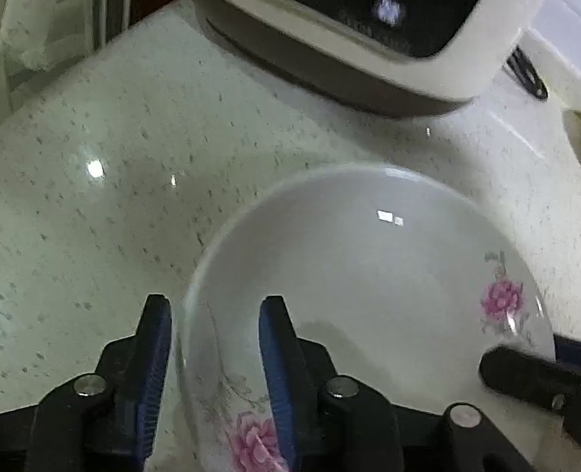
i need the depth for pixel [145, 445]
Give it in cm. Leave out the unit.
6.9
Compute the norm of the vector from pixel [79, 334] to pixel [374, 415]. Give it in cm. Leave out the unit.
10.9
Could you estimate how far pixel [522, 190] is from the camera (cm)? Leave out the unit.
26.5
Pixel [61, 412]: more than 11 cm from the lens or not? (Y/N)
N
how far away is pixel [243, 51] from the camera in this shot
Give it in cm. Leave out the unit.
22.7
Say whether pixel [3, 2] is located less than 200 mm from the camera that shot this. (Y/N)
N
